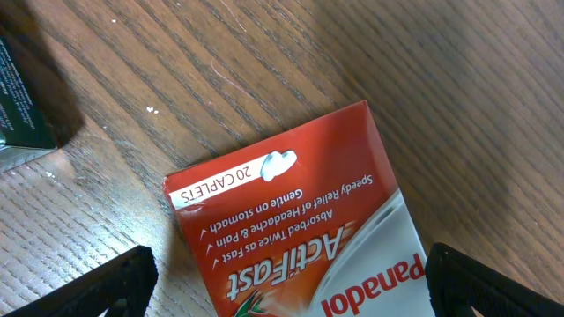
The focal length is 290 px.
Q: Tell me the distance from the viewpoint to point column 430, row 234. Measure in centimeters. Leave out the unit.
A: 12.9
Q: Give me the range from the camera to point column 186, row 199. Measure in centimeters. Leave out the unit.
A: 9.7
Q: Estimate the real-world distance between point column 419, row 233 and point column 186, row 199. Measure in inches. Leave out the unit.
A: 4.0
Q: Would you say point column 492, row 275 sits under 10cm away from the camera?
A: Yep
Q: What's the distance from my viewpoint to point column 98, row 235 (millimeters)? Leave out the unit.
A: 110
